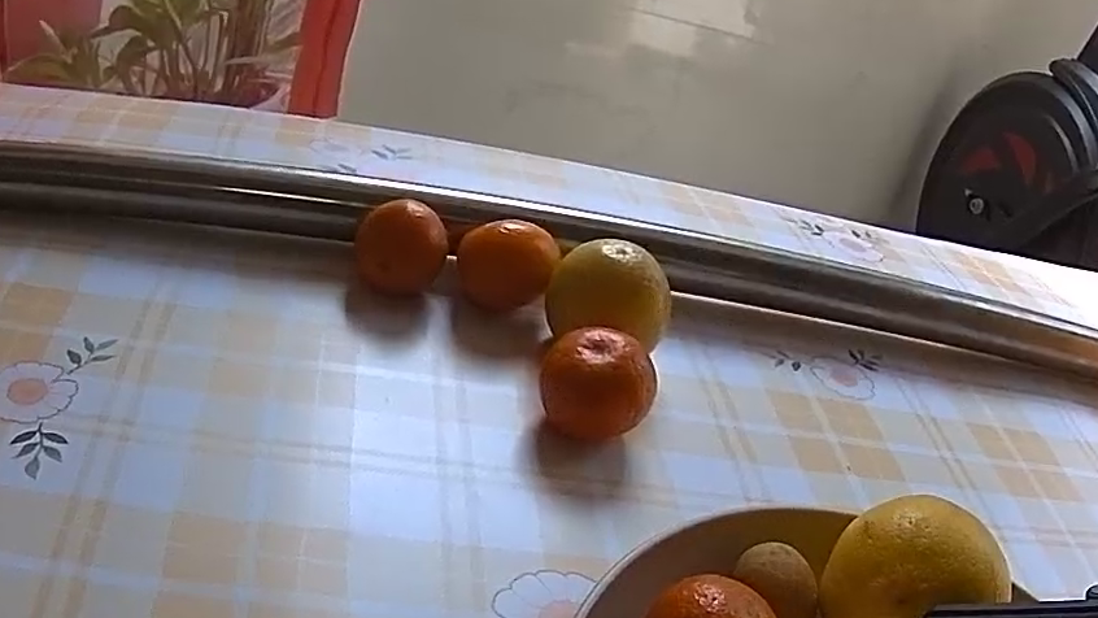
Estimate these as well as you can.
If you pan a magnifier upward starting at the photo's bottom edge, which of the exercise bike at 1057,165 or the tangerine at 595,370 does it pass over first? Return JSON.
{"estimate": "the tangerine"}

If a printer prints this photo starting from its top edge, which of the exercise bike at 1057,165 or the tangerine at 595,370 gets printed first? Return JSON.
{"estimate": "the exercise bike"}

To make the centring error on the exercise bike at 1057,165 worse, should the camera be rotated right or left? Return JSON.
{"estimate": "left"}

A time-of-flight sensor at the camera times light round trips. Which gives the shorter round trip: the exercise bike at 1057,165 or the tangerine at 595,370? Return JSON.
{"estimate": "the tangerine"}

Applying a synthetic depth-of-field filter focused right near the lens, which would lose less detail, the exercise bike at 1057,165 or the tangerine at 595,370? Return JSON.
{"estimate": "the tangerine"}

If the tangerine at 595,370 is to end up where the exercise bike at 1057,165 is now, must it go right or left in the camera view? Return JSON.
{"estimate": "right"}

